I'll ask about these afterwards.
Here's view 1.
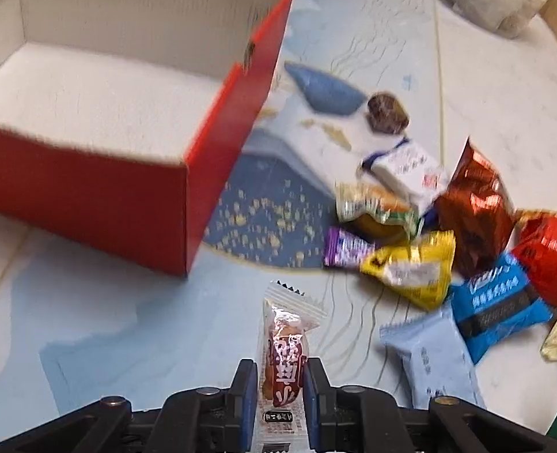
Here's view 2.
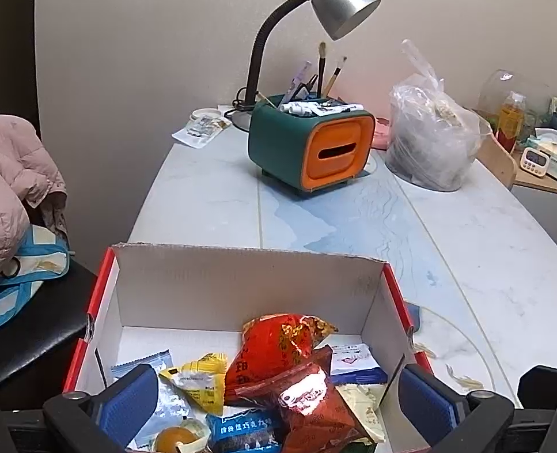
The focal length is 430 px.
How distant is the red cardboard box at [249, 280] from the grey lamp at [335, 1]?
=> ~24.9 inches
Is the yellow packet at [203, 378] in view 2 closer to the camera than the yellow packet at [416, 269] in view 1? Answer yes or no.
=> No
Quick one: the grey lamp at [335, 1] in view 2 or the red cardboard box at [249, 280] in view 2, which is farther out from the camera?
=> The grey lamp
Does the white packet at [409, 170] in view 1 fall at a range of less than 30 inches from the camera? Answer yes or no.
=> Yes
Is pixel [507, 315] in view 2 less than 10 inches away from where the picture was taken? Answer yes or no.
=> No
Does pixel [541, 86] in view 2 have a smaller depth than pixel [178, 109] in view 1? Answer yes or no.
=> No
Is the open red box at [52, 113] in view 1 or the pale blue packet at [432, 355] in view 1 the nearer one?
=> The pale blue packet
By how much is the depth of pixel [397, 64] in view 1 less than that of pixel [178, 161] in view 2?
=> 13.1 inches
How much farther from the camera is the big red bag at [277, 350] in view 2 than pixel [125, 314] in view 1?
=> 4.9 inches
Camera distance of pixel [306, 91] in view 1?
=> ~15.9 inches
